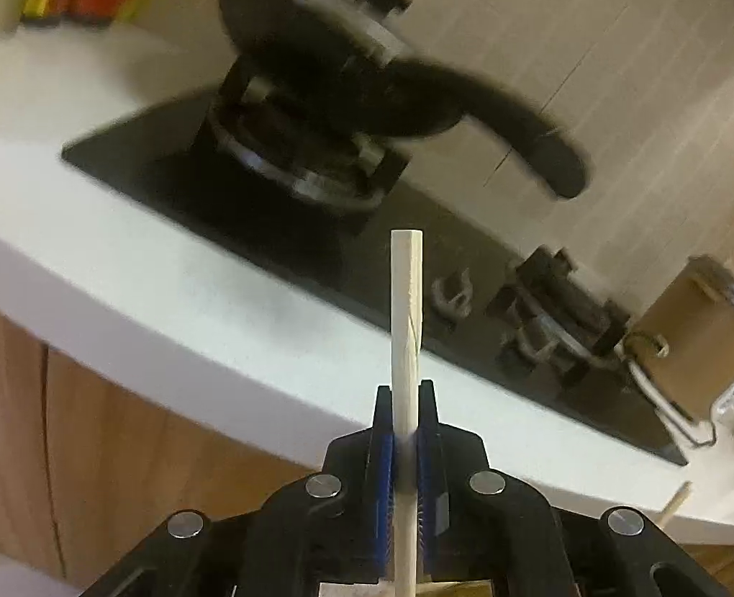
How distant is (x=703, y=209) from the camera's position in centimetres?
78.6

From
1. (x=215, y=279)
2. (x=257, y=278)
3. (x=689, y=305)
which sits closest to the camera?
(x=215, y=279)

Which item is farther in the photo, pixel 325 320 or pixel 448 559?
pixel 325 320

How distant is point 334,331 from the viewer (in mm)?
272

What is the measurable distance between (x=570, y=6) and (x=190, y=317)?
2.520 feet

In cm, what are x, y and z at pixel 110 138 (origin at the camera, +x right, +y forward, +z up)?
(-19.4, 27.5, 11.6)

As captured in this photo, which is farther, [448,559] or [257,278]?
[257,278]

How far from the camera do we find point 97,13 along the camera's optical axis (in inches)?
16.93

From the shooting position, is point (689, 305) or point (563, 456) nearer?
point (563, 456)

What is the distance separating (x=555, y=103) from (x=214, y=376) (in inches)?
29.05

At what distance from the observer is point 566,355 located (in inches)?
18.74

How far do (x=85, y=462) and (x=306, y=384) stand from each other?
0.227 m

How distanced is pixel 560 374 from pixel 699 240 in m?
0.744

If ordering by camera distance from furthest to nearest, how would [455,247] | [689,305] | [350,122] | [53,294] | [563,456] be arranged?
[689,305]
[455,247]
[350,122]
[563,456]
[53,294]

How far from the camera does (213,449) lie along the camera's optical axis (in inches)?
10.04

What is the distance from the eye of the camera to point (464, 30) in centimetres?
62.2

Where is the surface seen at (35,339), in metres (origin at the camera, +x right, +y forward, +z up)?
(-0.207, 0.218, -0.026)

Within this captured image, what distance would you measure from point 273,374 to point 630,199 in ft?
2.785

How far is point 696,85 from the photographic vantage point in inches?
25.03

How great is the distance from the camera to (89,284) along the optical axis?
0.184 meters

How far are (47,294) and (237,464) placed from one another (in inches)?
6.07

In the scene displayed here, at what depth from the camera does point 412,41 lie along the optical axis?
634mm

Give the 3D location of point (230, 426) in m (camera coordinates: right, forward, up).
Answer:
(-0.074, 0.224, -0.069)
